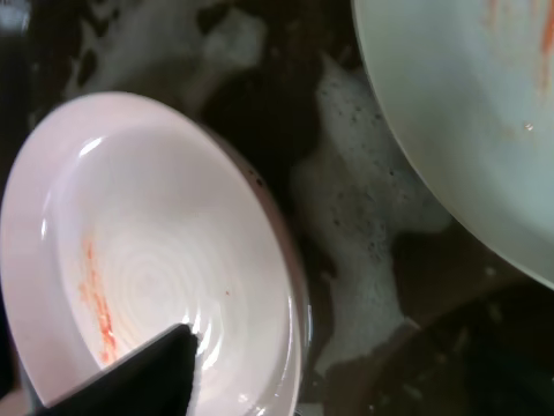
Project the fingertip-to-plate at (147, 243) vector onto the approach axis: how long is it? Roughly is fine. The remaining forward travel before the fingers are even with the plate at (147, 243) is 9 centimeters.
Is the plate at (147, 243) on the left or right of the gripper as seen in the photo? To reach the plate at (147, 243), the hand has to go left.
